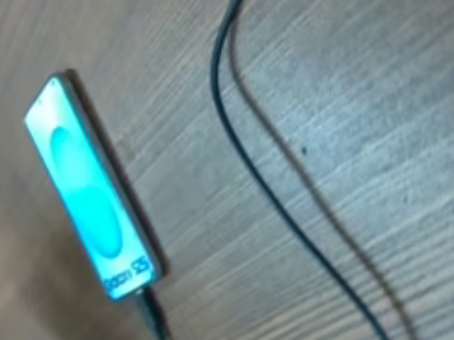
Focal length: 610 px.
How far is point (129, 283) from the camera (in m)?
0.384
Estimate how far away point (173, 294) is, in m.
0.370
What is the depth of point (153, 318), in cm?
38.8
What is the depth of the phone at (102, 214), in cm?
39.2
